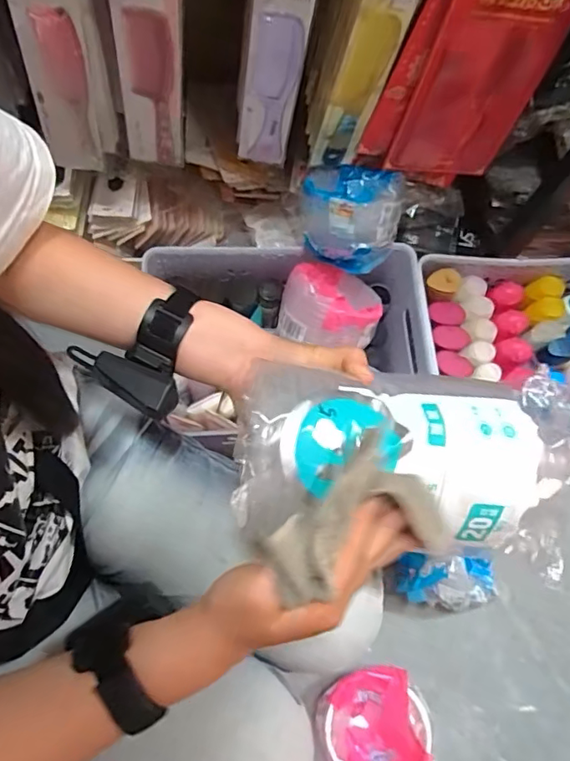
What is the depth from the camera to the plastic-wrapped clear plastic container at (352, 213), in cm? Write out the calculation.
Edges: (352, 164), (352, 273)
Real span across the view ~ 14.9 cm
Span in pixels = 273 - 164 = 109 px
Focal length ~ 530 px
Distance from the camera = focal length * real span / span in pixels = 530 * 14.9 / 109 = 72.4 cm
